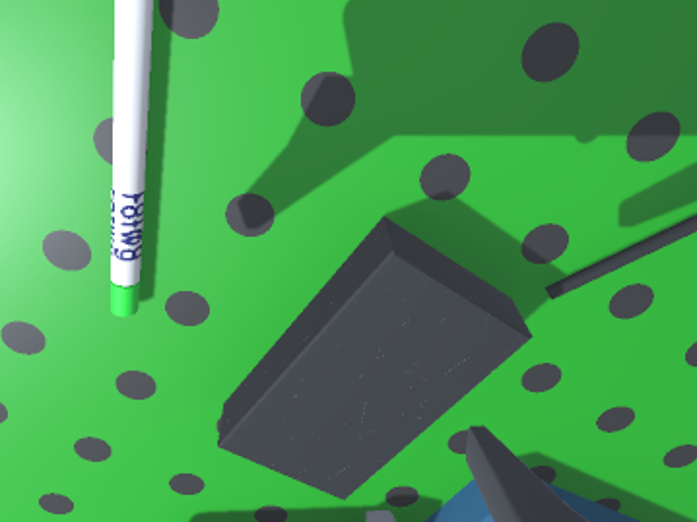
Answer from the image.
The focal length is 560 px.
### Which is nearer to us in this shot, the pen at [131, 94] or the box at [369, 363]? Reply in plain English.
Between the pen at [131, 94] and the box at [369, 363], the one that comes first in depth is the pen.

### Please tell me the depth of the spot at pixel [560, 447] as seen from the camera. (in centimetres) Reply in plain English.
The photo places the spot at pixel [560, 447] at a depth of 22.6 cm.

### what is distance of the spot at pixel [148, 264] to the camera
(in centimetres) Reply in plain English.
As far as I can tell, the spot at pixel [148, 264] is 16.7 cm from the camera.

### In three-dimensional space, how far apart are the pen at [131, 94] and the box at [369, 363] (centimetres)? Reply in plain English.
Measured point to point, the pen at [131, 94] and the box at [369, 363] are 9.9 cm apart.

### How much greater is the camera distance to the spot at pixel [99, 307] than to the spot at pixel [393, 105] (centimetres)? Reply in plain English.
Subtracting the depth of the spot at pixel [393, 105] from that of the spot at pixel [99, 307] gives 2.6 cm.

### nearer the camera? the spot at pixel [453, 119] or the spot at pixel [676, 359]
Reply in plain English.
Between the spot at pixel [453, 119] and the spot at pixel [676, 359], the one more in the foreground is the spot at pixel [453, 119].

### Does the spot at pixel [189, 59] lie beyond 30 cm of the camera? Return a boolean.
false

